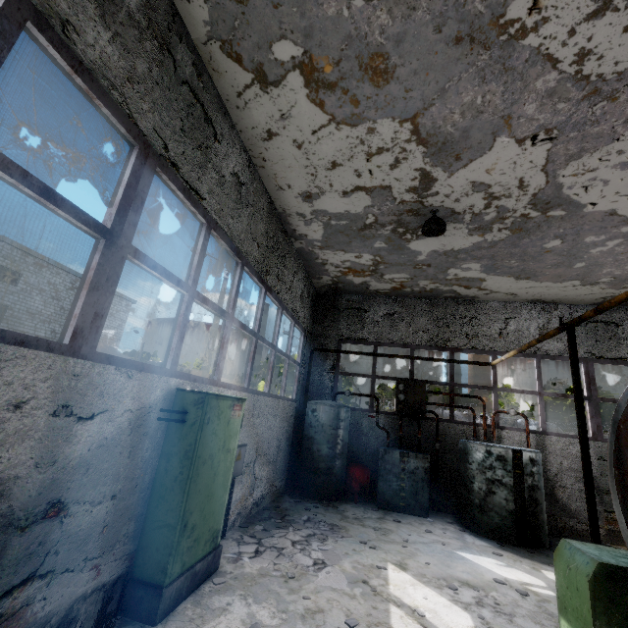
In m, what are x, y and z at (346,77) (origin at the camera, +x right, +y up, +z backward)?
(0.46, 3.32, -4.39)

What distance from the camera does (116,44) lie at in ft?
10.1

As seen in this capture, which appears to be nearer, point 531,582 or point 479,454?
point 531,582

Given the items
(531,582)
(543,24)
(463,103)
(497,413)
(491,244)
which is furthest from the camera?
(497,413)

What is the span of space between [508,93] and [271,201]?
4.68m

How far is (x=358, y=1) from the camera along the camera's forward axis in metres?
3.58

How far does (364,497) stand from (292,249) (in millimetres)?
7781

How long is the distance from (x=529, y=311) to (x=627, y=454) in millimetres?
6985

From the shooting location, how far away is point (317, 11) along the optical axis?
3.72 m

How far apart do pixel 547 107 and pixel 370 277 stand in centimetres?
646

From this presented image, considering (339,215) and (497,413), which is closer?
(339,215)

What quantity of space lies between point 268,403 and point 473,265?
6.81m

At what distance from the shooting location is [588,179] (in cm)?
555

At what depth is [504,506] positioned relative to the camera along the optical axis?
7.64 metres

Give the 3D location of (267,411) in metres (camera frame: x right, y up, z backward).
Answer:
(-1.15, -2.40, -7.73)

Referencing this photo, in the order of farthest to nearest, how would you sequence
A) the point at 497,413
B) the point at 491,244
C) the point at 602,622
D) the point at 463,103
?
the point at 497,413
the point at 491,244
the point at 463,103
the point at 602,622

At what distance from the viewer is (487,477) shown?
8.01 meters

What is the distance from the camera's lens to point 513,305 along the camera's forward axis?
10.9 metres

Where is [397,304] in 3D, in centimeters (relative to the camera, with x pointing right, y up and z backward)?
(314, 35, -1173)

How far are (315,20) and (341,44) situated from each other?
0.42 m

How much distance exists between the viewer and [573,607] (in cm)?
339

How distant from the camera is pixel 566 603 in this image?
351cm

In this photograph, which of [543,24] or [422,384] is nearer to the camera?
[543,24]
